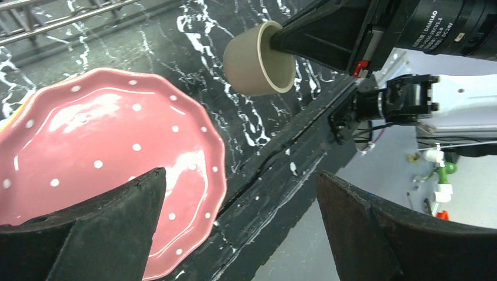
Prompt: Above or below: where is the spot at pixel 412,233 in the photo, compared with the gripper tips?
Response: Below.

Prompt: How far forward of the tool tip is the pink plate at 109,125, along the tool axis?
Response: 77 mm forward.

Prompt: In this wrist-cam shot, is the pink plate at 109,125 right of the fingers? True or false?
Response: False.

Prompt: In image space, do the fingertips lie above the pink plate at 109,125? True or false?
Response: False.

